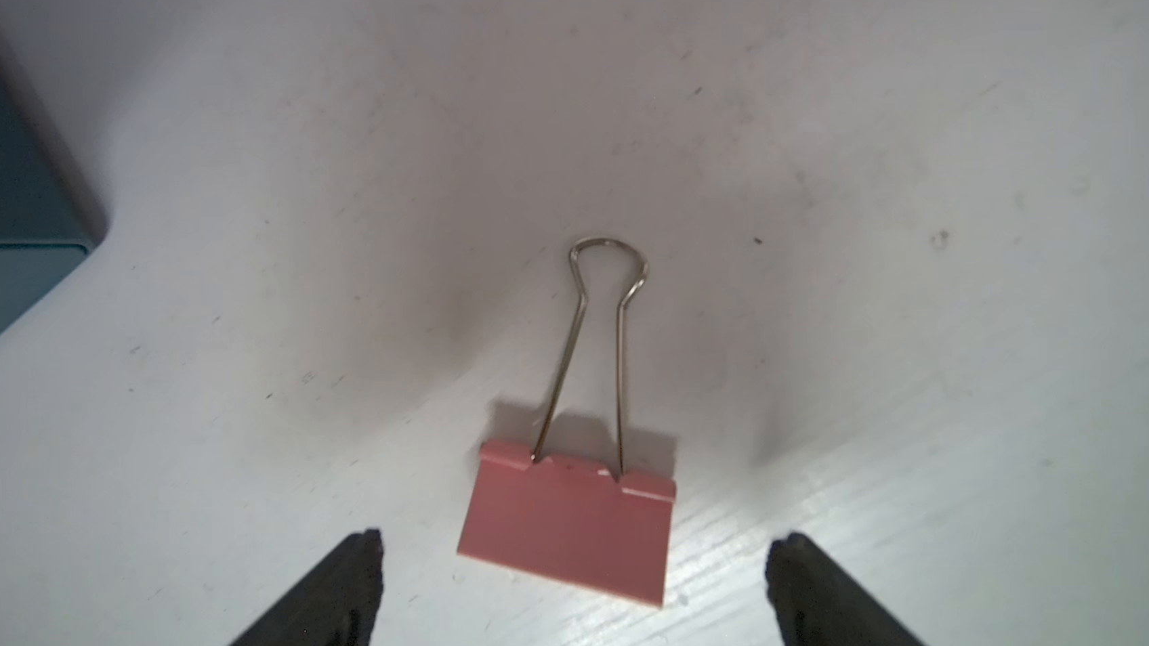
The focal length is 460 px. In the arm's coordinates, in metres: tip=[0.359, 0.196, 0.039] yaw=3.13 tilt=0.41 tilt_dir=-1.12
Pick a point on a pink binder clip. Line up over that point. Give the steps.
Pink binder clip: pixel (563, 521)
Spot straight below the gripper: (592, 497)
Offset right in the image ≈ -0.007 m
Offset up in the image ≈ -0.006 m
Image right, in the arm's axes = (cos(yaw), sin(yaw)) = (cos(3.13), sin(3.13)) = (-1.000, 0.012)
Image up, in the arm's axes = (-sin(yaw), cos(yaw)) = (-0.012, -1.000)
Move = offset right * image right + offset up * image up = -0.007 * (-1.000, 0.012) + (-0.006) * (-0.012, -1.000) = (0.007, 0.006) m
Target = tip + move = (0.359, 0.196) + (0.007, 0.006) = (0.366, 0.202) m
Length of the move = sqrt(0.007^2 + 0.006^2) = 0.009 m
Lined up before the move (within 0.02 m)? 0.009 < 0.02, so yes
